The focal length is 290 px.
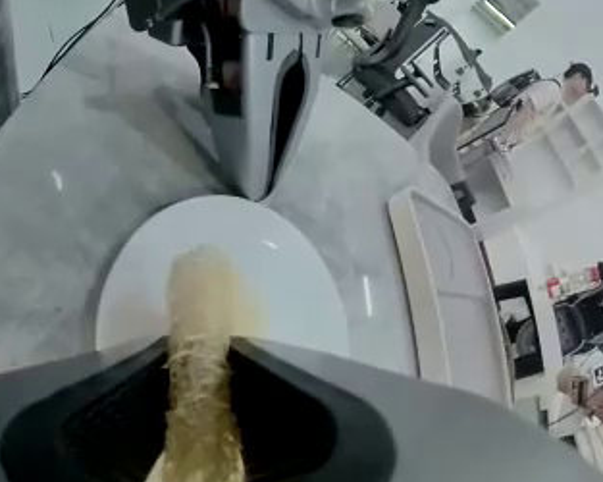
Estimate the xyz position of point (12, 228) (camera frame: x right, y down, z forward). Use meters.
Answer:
(-0.126, 0.000, 0.088)

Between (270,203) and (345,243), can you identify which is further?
(345,243)

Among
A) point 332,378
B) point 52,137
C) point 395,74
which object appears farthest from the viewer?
point 395,74

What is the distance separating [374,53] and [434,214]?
6.023 feet

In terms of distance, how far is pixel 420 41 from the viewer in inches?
99.03

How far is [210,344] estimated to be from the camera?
0.099m

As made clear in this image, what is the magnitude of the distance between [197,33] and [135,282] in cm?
14.0

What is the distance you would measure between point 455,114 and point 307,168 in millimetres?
1024

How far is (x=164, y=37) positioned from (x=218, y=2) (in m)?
0.048

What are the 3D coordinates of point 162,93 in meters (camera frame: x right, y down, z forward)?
(-0.096, -0.106, 0.175)

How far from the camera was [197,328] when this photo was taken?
9.9 centimetres

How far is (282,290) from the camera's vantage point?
0.609 feet

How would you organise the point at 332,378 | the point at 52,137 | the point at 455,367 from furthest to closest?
1. the point at 455,367
2. the point at 52,137
3. the point at 332,378

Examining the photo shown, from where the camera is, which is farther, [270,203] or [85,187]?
[270,203]

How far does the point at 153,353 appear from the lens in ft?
0.289

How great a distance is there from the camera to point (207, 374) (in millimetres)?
89

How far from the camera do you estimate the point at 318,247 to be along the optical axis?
0.757 feet

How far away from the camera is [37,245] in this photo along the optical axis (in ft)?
0.315

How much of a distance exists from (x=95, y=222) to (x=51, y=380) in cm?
8.9

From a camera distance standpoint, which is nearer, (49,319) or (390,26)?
(49,319)

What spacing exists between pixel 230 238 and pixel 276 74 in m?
0.095

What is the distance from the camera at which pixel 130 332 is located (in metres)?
0.116

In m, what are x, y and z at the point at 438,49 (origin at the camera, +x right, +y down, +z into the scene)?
(1.497, -1.814, 2.588)
